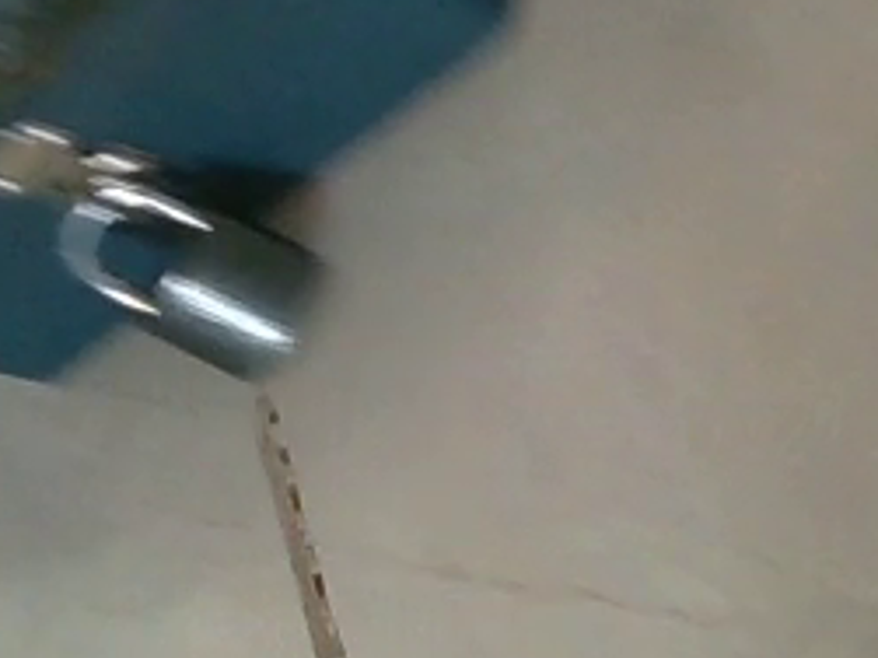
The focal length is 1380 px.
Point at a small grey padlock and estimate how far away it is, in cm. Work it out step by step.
Position in the image: (236, 285)
Endpoints: (67, 210), (298, 326)
Span in pixels = sqrt((298 - 67)**2 + (326 - 210)**2) = 258 px
Real span ~ 5.3 cm
Depth = focal length * real span / span in pixels = 1380 * 5.3 / 258 = 28.3 cm
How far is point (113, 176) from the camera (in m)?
0.277
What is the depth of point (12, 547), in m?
0.349
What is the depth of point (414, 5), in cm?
26.1
